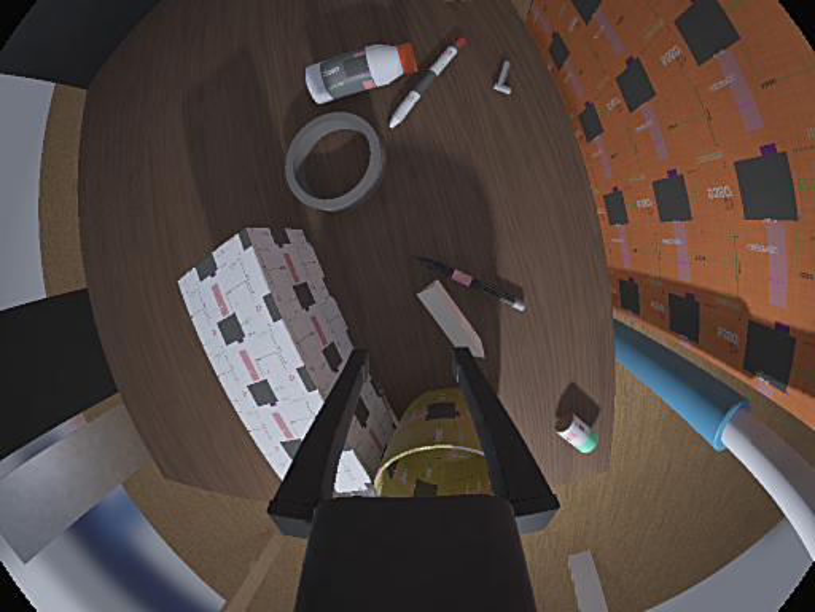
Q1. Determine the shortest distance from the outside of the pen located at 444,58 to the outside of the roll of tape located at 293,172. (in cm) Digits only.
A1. 1.0

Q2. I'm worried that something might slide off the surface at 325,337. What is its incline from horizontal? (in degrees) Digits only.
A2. 90

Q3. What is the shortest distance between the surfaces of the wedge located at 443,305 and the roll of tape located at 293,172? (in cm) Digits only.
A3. 9.8

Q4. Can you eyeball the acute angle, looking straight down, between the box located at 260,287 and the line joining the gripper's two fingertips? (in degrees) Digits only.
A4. 68

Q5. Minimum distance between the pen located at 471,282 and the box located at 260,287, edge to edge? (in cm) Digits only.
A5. 8.7

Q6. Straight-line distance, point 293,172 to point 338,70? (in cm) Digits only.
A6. 10.4

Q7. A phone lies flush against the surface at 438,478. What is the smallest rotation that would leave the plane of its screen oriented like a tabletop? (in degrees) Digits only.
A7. 84

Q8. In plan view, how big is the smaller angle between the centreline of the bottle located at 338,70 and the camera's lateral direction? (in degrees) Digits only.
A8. 10

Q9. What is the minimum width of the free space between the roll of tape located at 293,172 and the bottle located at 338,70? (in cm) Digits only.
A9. 1.9

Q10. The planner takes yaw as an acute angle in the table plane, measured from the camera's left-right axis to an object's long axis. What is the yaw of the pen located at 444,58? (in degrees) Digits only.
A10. 56

